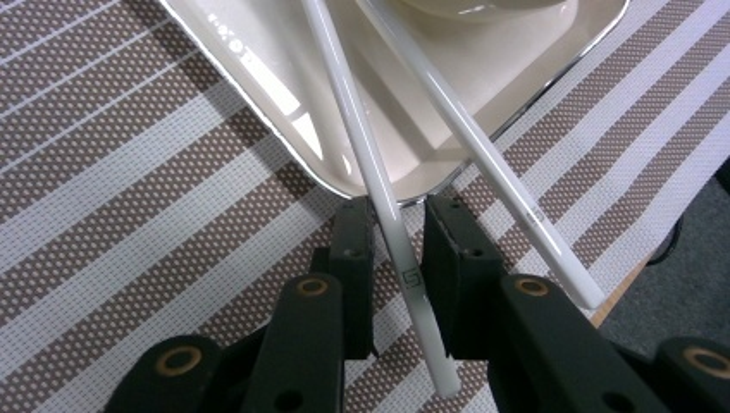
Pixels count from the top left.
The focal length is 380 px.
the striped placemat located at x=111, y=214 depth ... 0.109 meters
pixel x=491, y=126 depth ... 0.124 meters
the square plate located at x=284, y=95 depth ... 0.123 meters
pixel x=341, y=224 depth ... 0.084 meters
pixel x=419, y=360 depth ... 0.126 meters
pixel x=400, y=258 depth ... 0.093 meters
